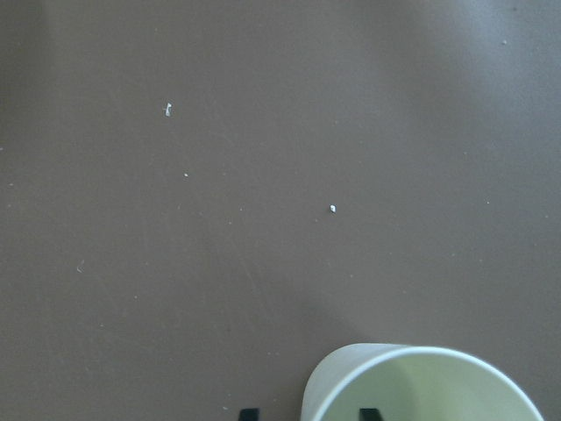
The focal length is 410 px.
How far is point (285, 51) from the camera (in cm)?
22.4
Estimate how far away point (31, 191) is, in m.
0.204
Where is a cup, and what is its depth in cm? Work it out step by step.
Location: (365, 381)
Edge pixels: (308, 382), (514, 382)
Span in the image = 514 - 308 = 206 px
True span ~ 10.1 cm
Distance = focal length * true span / span in the image = 410 * 10.1 / 206 = 20.1 cm
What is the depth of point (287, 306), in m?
0.200
